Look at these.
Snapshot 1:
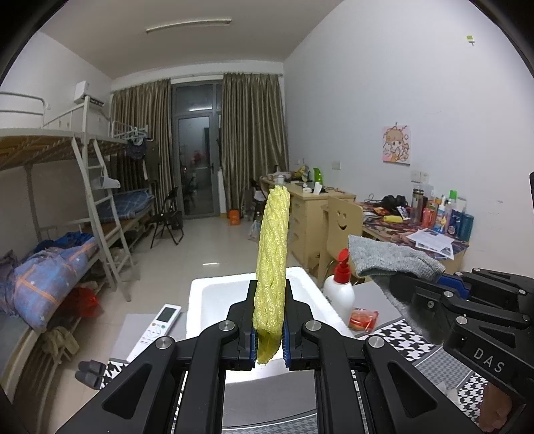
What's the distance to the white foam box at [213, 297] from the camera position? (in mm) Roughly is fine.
That's 285 millimeters.
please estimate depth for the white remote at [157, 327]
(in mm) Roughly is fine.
That's 354 millimeters.
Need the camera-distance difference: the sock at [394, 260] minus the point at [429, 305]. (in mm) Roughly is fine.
The gap is 32 millimeters.
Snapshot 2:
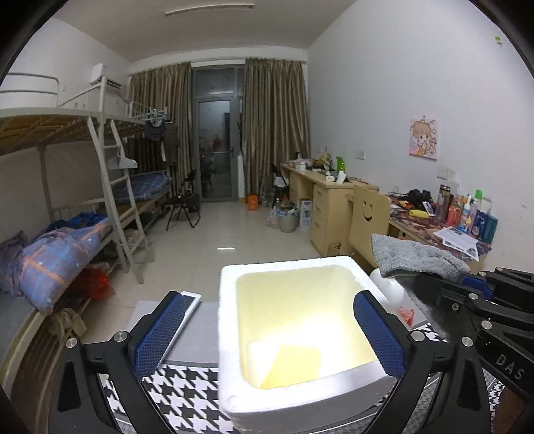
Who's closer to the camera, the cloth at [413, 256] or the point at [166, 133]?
The cloth at [413, 256] is nearer the lens.
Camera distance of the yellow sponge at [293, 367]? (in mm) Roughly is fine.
It's 244 millimeters away.
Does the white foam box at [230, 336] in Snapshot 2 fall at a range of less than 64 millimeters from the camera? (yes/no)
no
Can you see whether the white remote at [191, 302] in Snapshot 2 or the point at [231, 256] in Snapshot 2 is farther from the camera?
That would be the point at [231, 256] in Snapshot 2.
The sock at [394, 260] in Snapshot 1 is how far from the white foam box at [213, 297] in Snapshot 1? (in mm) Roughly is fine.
I get 245 millimeters.
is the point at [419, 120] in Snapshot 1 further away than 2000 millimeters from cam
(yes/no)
no
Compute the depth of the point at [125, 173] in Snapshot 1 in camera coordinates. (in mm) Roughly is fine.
The depth is 2954 millimeters.
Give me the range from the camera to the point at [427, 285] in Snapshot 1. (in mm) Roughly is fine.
Depth: 98 millimeters.
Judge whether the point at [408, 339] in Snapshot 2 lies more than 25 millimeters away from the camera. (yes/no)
yes
